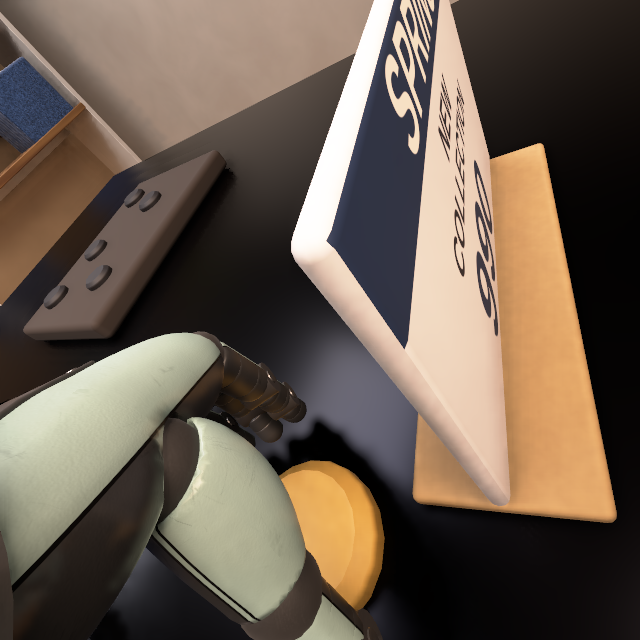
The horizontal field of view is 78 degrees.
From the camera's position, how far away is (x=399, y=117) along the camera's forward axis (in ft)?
0.297

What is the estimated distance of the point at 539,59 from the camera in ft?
1.037

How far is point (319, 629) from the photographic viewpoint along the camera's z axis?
3.82 inches

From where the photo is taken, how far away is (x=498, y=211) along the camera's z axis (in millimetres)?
232

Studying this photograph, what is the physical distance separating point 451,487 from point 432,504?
11mm

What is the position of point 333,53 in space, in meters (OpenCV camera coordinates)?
(0.061, -1.205, 1.776)

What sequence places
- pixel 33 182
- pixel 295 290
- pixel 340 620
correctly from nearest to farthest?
pixel 340 620
pixel 295 290
pixel 33 182

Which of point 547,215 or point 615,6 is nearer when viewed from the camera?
point 547,215

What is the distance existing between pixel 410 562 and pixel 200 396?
0.379 ft

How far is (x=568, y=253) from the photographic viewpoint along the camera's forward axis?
0.660 ft

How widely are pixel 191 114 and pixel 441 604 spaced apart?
263.7 cm

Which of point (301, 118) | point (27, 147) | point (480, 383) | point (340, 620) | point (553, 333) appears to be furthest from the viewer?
point (27, 147)

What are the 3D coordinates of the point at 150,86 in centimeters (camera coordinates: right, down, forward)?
(-95.8, -131.9, 222.0)

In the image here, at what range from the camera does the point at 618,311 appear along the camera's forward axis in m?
0.172

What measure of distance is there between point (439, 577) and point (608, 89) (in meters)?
0.305

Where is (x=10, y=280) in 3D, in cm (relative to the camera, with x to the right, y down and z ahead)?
(-165.6, -21.1, 210.3)

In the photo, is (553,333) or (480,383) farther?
(553,333)

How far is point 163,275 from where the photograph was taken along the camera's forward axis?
45.0 centimetres

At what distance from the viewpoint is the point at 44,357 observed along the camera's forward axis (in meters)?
0.491

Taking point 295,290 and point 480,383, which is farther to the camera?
point 295,290

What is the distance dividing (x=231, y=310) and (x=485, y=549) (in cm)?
24.9

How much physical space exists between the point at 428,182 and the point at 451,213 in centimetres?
2.4

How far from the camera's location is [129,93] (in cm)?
230.5
